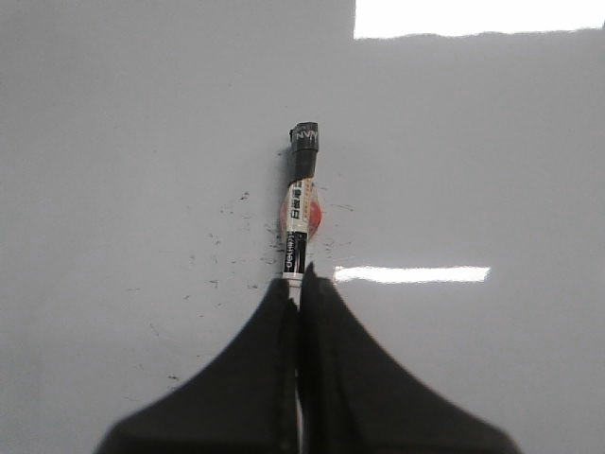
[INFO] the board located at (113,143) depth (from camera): 34 centimeters
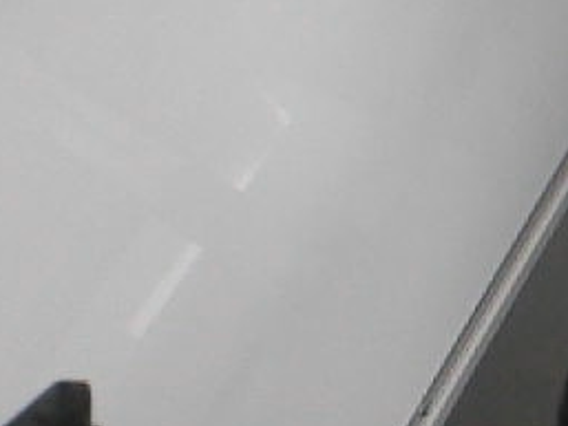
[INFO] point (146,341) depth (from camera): 34 centimeters
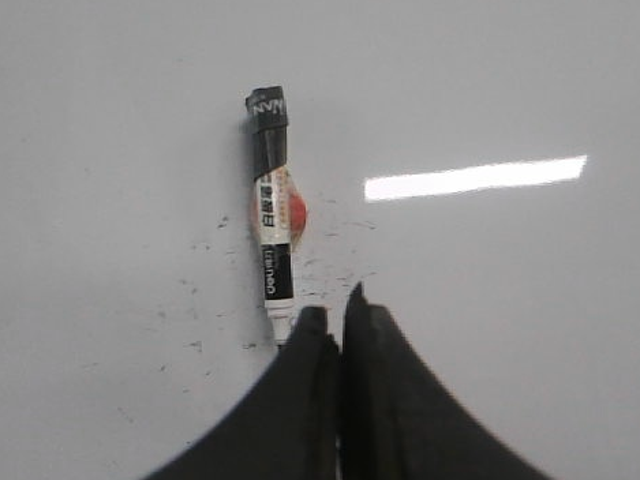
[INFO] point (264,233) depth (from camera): 32 centimeters
